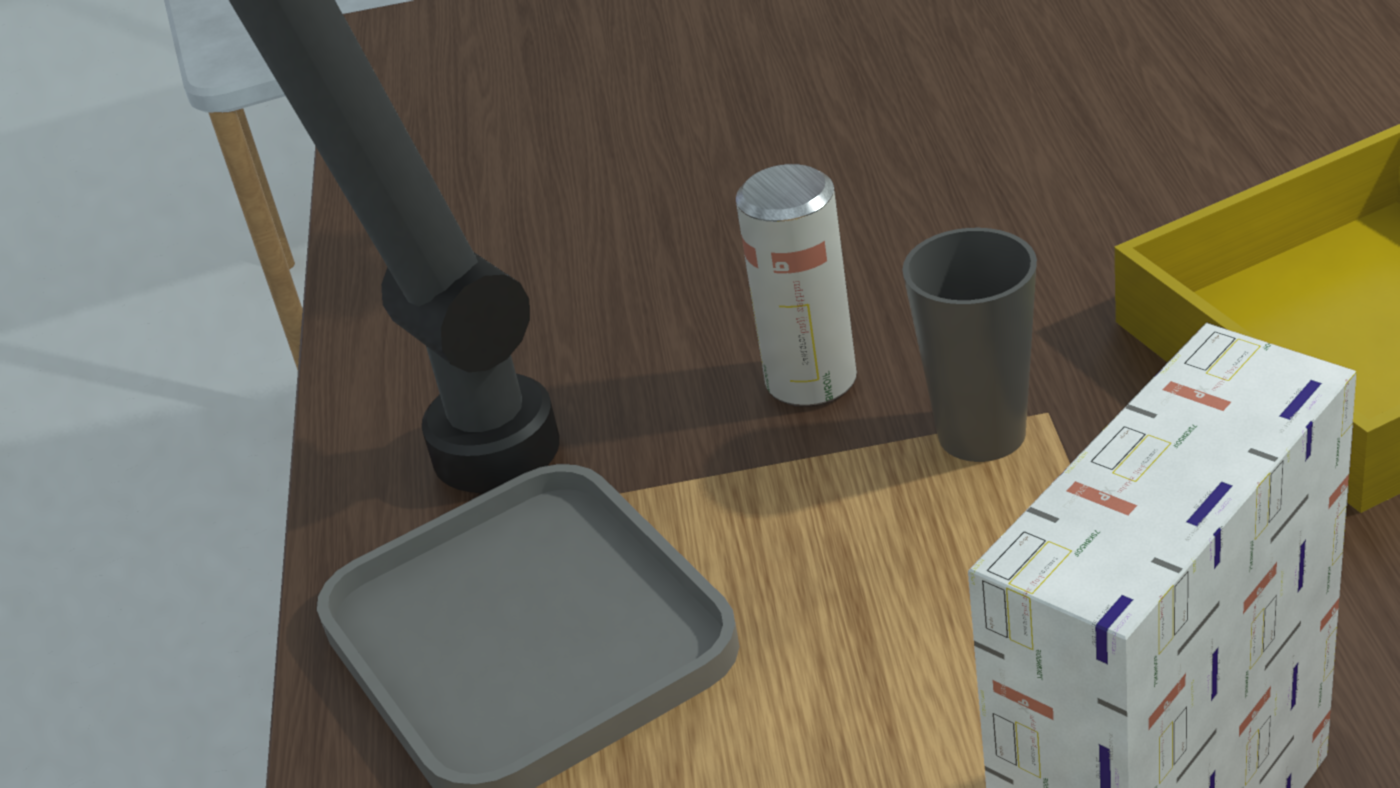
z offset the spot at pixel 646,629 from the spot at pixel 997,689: 27.7 cm
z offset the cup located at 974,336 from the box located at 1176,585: 32.8 cm
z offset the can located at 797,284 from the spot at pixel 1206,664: 34.6 cm
